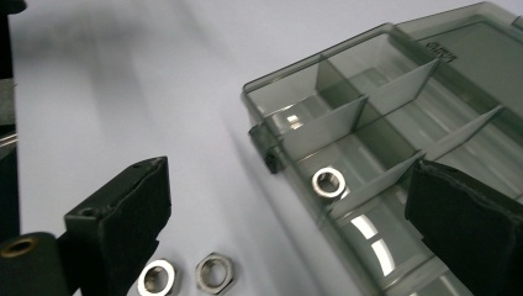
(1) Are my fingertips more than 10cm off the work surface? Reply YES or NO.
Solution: NO
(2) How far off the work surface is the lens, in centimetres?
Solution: 17.4
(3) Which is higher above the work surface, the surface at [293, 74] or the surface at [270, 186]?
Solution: surface at [293, 74]
